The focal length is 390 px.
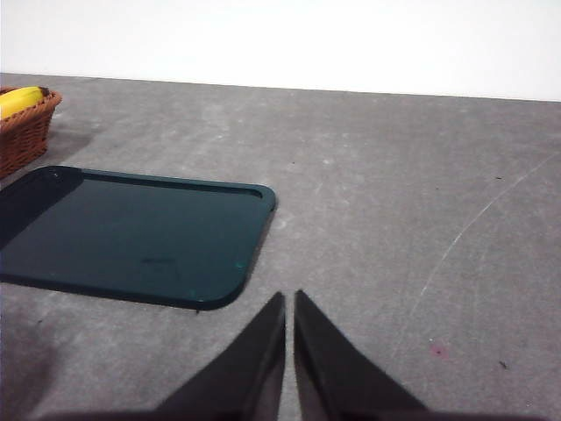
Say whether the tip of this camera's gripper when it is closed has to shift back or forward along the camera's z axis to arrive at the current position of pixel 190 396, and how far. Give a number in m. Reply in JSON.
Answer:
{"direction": "back", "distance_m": 0.052}

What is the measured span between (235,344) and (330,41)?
65.0cm

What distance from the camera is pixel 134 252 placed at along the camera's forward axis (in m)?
0.320

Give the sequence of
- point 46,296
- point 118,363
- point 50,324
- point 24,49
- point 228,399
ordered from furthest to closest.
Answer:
point 24,49
point 46,296
point 50,324
point 118,363
point 228,399

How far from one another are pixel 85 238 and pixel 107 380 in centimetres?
14.7

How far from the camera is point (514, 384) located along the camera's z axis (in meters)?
0.226

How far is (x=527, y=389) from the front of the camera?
224 mm

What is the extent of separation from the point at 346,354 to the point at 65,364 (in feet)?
0.723

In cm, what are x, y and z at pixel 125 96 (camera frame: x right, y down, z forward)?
(-27.0, -18.8, 66.4)

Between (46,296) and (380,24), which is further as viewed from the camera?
(380,24)

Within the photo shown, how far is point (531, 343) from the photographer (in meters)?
0.250

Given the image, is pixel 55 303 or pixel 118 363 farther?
pixel 55 303

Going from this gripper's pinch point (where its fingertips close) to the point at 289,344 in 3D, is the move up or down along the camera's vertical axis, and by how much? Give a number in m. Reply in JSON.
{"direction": "down", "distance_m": 0.055}

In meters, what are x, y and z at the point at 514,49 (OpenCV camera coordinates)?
(0.352, -0.248, 0.614)

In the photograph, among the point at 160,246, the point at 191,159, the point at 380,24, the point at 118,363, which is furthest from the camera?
the point at 380,24

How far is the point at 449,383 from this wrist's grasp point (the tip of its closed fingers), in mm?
155

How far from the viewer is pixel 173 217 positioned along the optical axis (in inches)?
14.27

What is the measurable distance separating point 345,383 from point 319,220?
0.960 ft

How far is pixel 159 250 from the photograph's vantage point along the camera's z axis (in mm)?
321

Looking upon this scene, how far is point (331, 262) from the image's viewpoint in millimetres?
315

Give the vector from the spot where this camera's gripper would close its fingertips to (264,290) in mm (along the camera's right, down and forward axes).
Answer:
(-18, 30, 166)

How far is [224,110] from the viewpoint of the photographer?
2.016 feet

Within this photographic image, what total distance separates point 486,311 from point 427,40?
0.498 m

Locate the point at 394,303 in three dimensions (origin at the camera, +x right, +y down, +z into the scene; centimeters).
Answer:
(7.5, 6.6, 27.8)

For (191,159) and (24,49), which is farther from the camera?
(24,49)

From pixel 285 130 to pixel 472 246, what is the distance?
0.301 metres

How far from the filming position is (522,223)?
0.360 m
